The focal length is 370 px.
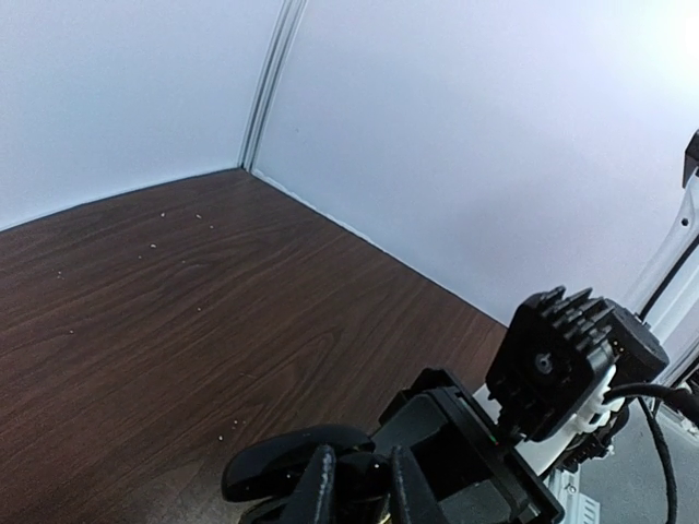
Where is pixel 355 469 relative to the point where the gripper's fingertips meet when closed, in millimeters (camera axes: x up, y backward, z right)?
(2, 6, -2)

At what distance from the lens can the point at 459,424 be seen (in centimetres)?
14.3

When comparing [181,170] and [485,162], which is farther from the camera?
[181,170]

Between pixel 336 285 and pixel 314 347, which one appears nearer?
pixel 314 347

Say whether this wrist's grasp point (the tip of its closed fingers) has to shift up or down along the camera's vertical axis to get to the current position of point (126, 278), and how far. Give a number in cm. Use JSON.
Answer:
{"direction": "up", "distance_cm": 4.6}

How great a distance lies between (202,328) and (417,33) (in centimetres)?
58.7

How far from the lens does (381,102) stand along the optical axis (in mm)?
632

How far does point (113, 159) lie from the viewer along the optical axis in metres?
0.496

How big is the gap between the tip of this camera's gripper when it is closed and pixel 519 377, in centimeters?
6.0

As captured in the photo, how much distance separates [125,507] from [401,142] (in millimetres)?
658

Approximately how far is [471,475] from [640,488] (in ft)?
1.588

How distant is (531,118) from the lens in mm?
522

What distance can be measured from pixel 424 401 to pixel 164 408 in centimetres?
24.5

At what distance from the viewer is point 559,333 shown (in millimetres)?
95

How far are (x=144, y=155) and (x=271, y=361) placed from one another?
45.3cm

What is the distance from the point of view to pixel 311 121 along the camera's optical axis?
2.336 feet

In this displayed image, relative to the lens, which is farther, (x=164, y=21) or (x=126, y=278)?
(x=164, y=21)

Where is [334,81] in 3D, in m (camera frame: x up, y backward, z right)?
(0.377, -0.657, -0.047)

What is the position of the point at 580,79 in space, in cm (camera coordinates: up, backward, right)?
(31.1, -46.0, 35.5)

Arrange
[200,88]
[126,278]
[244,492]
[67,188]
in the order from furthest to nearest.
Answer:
[200,88]
[67,188]
[126,278]
[244,492]

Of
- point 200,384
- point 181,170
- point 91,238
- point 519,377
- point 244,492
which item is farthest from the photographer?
point 181,170

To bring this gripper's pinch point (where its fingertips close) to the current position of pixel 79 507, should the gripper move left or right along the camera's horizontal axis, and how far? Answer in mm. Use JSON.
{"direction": "left", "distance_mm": 207}

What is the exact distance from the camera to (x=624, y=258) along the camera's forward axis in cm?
51.8

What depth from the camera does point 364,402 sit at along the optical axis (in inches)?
14.51

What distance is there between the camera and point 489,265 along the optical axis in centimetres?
64.2

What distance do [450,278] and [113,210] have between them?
60.2 cm

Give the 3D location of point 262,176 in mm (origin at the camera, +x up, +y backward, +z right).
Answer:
(227, -822, -225)
